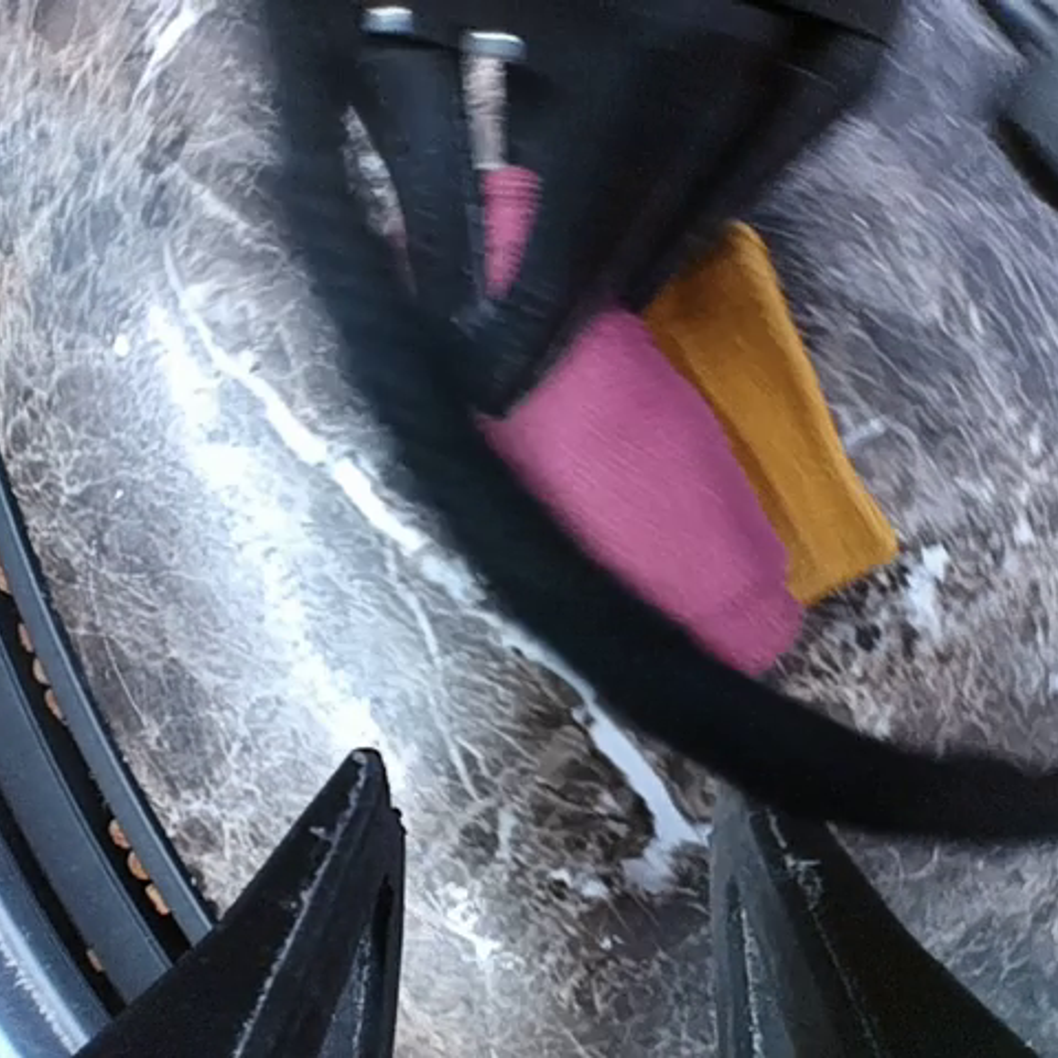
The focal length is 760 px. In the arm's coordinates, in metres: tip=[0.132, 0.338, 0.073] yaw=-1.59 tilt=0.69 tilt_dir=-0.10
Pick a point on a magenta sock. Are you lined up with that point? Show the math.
Magenta sock: at (613, 439)
Going straight down, the gripper lands at: (541, 711)
Gap right in the image ~ 0.009 m
Gap up in the image ~ 0.045 m
Image right, in the arm's axes = (cos(yaw), sin(yaw)) = (cos(-1.59), sin(-1.59)) = (-0.019, -1.000)
Image up, in the arm's axes = (-sin(yaw), cos(yaw)) = (1.000, -0.019)
Move = gap right * image right + gap up * image up = 0.009 * (-0.019, -1.000) + 0.045 * (1.000, -0.019) = (0.045, -0.010) m
Target = tip + move = (0.132, 0.338) + (0.045, -0.010) = (0.177, 0.328) m
Length of the move = sqrt(0.045**2 + (-0.010)**2) = 0.046 m
Lined up (within 0.02 m)? 0.046 >= 0.02, so no
